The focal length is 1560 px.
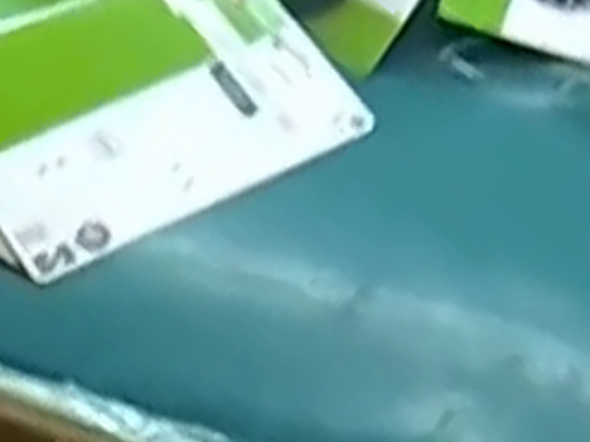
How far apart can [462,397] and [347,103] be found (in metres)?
0.192

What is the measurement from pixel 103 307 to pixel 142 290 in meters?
0.018

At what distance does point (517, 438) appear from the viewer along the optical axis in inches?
23.59

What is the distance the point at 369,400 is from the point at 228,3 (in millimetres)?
244

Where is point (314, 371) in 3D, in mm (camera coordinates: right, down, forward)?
(7, 60, 625)

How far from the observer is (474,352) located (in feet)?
2.076

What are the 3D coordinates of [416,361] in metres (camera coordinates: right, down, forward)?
(0.048, 0.056, 0.627)

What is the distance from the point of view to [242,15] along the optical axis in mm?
768

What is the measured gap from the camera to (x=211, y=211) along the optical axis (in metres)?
0.705

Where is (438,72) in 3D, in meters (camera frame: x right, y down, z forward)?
(0.070, -0.073, 0.781)

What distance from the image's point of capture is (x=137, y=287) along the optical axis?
665 millimetres

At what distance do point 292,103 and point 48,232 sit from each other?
0.451 feet

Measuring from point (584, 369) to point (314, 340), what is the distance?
0.107 meters

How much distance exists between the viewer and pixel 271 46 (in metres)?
0.763

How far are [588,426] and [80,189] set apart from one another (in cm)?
24.7

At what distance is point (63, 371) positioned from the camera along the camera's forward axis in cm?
63.5

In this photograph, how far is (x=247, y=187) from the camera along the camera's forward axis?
2.360 ft

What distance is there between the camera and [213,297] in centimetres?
65.7
